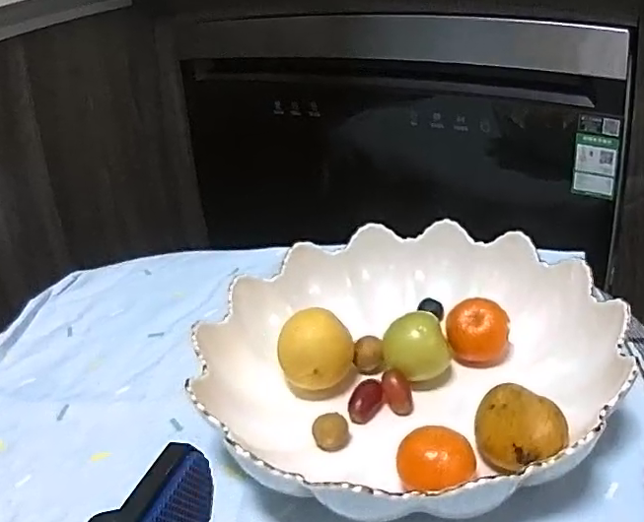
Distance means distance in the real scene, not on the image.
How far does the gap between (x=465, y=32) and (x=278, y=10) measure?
9.40 inches

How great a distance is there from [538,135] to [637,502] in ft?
1.29

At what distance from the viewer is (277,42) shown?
0.71 m

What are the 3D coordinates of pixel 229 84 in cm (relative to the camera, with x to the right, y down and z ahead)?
(-12.8, -23.3, 78.0)

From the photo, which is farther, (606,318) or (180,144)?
(180,144)

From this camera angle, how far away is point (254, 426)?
379 millimetres

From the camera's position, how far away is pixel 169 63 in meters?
0.82

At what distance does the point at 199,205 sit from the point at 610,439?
715mm

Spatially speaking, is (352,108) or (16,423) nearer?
(16,423)

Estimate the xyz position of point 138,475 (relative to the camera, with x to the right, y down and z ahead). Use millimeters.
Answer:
(-128, 141, 380)

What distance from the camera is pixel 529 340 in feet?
1.41

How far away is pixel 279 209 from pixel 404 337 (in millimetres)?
460

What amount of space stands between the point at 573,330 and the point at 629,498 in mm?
135

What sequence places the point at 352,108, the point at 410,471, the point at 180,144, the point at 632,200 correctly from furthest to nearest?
the point at 180,144
the point at 352,108
the point at 632,200
the point at 410,471

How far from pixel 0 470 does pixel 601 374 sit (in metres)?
0.42

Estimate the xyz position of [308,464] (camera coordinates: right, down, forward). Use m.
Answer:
(-0.011, 0.124, 0.358)

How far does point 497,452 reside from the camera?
31.9 cm

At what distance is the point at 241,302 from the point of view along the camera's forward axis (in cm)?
44.7

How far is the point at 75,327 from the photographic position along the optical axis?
21.25 inches

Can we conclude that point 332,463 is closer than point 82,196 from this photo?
Yes

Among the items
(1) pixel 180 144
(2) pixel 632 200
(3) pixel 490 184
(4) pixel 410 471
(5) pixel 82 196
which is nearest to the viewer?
(4) pixel 410 471

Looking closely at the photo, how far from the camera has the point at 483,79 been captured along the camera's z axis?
58.6 centimetres

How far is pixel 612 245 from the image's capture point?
584mm
